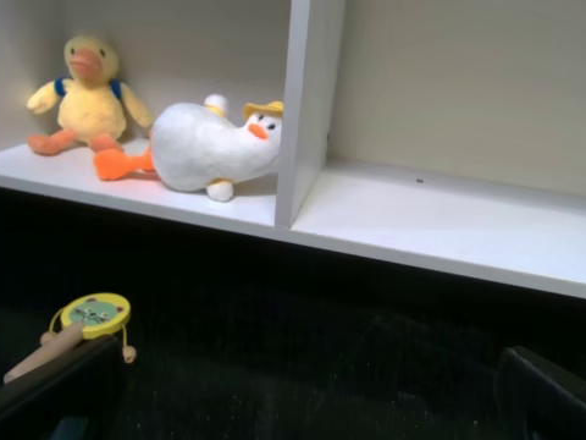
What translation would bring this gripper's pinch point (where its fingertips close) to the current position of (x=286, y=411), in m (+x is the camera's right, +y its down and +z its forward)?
(-0.010, 0.099, 0.172)

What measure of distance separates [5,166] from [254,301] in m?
0.267

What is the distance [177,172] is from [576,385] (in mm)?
328

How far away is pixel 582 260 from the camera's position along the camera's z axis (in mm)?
315

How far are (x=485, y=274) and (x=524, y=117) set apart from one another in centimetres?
23.0

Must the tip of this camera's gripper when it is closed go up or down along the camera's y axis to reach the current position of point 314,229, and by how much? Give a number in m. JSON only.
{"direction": "up", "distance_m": 0.024}

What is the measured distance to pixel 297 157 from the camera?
0.980 ft

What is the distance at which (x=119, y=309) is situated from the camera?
0.328 meters

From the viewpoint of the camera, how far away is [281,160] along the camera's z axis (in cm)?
29.5

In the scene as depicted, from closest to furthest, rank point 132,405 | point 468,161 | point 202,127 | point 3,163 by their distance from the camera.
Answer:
point 132,405, point 202,127, point 3,163, point 468,161

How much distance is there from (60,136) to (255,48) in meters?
0.232

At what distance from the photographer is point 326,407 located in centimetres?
27.6

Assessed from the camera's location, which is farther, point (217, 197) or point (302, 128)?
point (217, 197)

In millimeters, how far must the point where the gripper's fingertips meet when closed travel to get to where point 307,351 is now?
233

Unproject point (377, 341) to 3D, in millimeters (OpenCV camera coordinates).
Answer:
(72, 103, 335)

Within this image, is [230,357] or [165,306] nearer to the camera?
[230,357]

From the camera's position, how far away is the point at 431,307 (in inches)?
14.90

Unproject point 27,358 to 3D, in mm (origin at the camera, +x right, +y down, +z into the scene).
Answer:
(-177, 93, 275)

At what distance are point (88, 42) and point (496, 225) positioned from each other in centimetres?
45.6

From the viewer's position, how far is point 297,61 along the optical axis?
10.32 inches

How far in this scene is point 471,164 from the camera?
462 mm

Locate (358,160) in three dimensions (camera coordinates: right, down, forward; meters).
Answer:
(0.081, -0.073, 0.488)

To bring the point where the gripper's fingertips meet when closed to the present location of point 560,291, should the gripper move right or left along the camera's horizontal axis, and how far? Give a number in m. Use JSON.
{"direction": "right", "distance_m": 0.197}

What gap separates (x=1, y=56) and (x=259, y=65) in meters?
0.254

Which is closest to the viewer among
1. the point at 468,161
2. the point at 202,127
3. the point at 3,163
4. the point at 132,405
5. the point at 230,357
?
the point at 132,405

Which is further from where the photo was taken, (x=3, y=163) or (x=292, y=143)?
(x=3, y=163)

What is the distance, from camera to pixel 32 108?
1.483 ft
